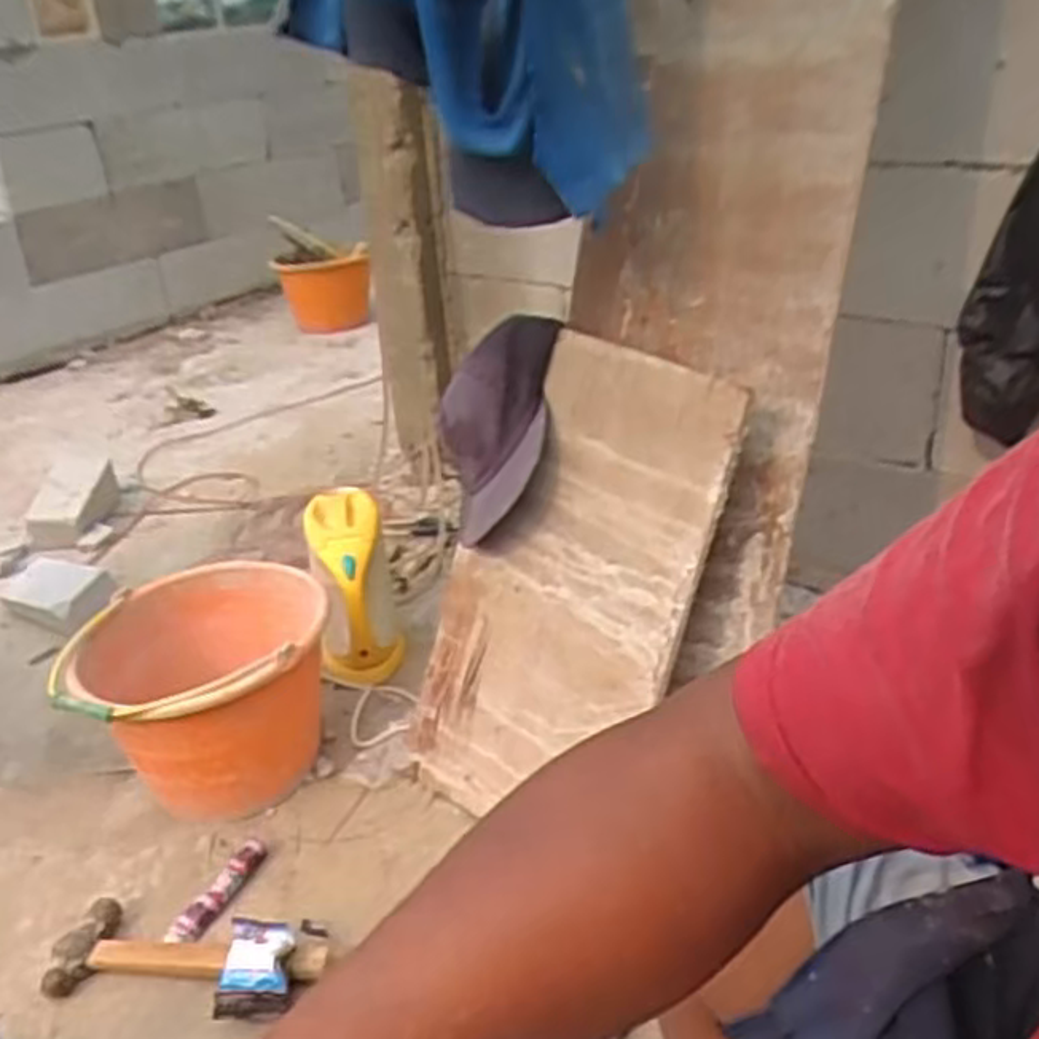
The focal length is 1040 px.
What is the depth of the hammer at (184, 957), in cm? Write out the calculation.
Edge pixels: (50, 952), (328, 937)
True size parallel to the image plane ≈ 28.4 cm
Size in pixels = sqrt((328 - 50)^2 + (952 - 937)^2) = 278 px
Depth = focal length * true size / size in pixels = 1040 * 28.4 / 278 = 106.2 cm
